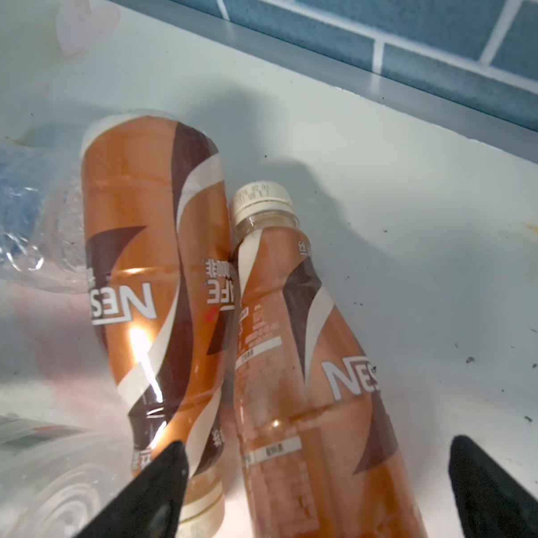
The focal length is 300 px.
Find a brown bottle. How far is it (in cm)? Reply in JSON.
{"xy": [327, 483], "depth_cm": 8.9}
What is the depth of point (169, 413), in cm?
11.7
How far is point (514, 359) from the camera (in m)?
0.148
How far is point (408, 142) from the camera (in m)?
0.177
